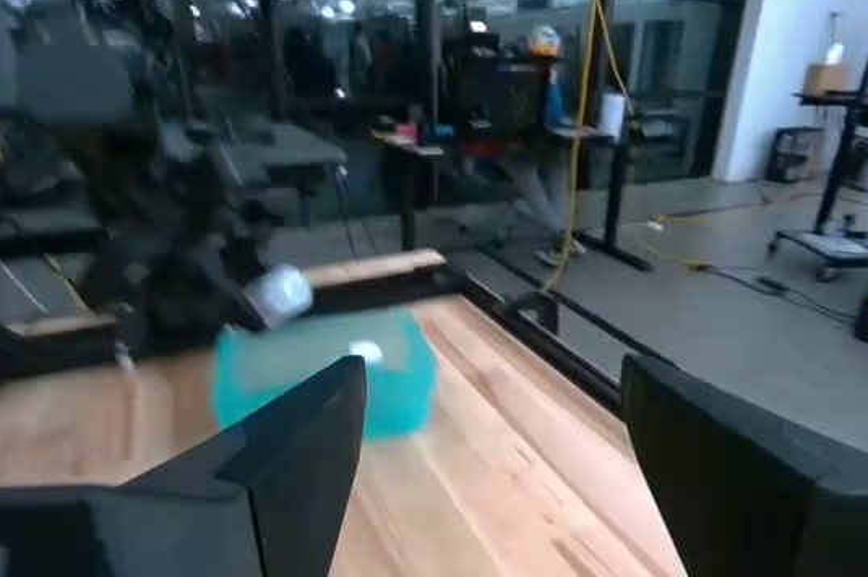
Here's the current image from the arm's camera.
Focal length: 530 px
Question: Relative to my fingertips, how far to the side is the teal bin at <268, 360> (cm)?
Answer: 18.3 centimetres to the left

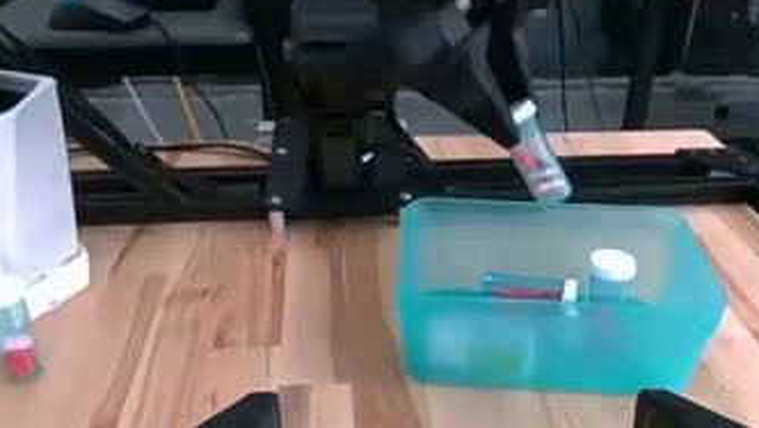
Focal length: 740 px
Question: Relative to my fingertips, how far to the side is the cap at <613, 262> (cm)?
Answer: 11.7 centimetres to the right

